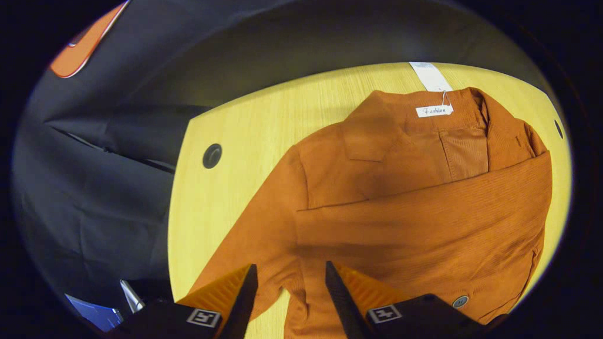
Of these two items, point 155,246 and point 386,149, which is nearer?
point 386,149

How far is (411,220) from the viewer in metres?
0.169

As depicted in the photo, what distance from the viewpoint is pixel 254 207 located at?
25.8 centimetres

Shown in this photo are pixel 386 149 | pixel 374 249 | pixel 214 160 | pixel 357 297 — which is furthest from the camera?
pixel 214 160

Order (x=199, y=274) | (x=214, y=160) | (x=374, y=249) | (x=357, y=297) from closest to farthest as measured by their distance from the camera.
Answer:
1. (x=357, y=297)
2. (x=374, y=249)
3. (x=199, y=274)
4. (x=214, y=160)

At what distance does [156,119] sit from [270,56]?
359mm

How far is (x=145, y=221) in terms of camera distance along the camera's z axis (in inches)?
20.46

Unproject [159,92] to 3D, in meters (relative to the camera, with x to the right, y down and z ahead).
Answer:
(-0.281, -0.187, 0.274)

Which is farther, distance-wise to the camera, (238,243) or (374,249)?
(238,243)

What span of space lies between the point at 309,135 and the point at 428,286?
0.877ft

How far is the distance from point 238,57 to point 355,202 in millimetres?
292

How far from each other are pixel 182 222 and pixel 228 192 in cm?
16.1

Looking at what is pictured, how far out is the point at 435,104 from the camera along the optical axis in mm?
204

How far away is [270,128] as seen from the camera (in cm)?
31.4

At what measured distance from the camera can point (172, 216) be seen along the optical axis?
0.364 meters

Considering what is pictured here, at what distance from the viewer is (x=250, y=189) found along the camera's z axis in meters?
0.286

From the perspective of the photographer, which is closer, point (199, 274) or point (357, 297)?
point (357, 297)

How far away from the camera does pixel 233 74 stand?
28.8 cm

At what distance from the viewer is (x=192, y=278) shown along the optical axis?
279 millimetres

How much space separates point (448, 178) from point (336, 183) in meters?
0.139

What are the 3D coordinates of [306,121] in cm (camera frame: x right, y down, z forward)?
(0.9, -8.6, 28.7)

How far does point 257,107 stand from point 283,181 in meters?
0.192

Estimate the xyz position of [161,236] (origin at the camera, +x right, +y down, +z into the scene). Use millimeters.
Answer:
(-609, 321, 606)
